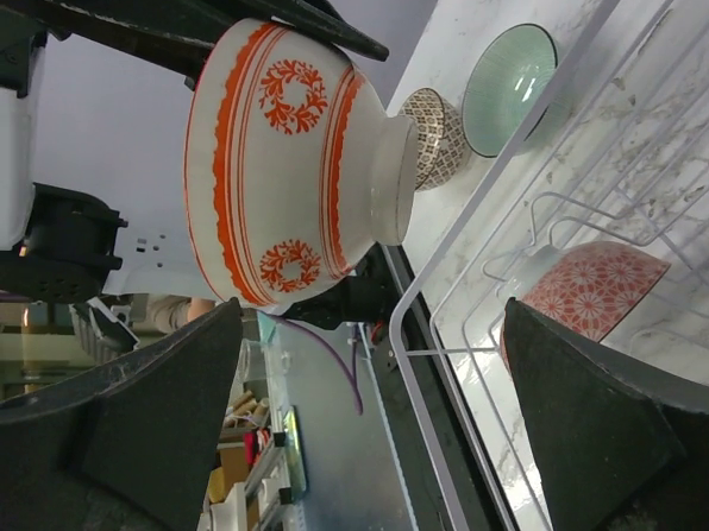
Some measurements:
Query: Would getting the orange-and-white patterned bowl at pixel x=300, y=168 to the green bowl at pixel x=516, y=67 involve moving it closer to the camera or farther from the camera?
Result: farther
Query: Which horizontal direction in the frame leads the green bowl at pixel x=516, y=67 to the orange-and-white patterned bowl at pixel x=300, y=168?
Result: left
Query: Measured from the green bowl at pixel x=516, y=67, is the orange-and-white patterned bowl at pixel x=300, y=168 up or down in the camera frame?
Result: down
